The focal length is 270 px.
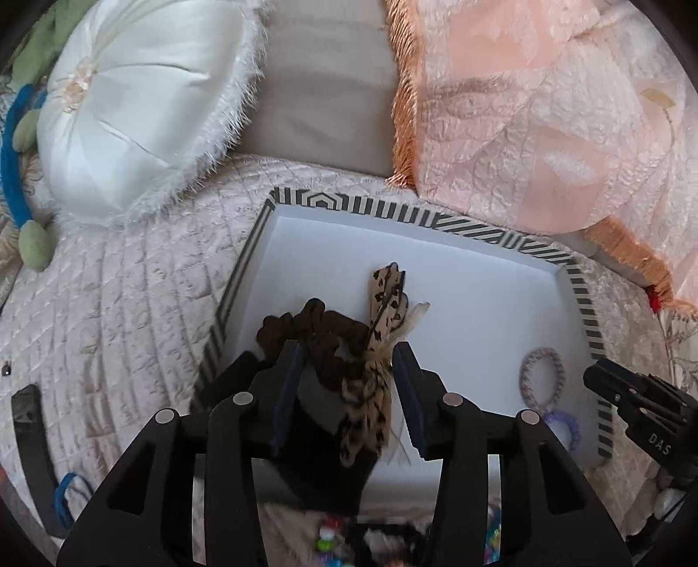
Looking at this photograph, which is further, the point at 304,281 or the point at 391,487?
the point at 304,281

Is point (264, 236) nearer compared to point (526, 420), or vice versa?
point (526, 420)

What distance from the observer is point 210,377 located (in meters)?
0.139

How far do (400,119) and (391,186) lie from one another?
0.095m

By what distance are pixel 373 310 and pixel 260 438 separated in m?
0.135

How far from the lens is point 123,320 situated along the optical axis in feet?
0.563

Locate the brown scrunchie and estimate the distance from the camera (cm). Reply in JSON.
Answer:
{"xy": [322, 336], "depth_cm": 16.0}

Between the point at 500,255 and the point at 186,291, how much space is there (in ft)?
0.978

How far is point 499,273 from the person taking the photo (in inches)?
9.30

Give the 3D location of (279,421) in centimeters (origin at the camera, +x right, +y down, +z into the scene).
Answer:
(-2.0, 4.2, 7.4)

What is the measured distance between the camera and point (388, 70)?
22.5 centimetres

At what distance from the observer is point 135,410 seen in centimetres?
13.7

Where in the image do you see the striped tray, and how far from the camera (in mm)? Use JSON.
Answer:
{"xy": [436, 220], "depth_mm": 226}

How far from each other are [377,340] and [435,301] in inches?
2.82

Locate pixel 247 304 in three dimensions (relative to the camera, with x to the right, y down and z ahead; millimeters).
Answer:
(-73, 14, 191)

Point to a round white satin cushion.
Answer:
[139, 100]

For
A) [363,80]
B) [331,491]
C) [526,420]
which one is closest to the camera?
[526,420]

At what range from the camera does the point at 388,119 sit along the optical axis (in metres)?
0.269

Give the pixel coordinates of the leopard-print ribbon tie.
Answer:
(384, 322)

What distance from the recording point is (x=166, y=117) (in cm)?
16.2

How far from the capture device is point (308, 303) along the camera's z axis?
17.0 centimetres
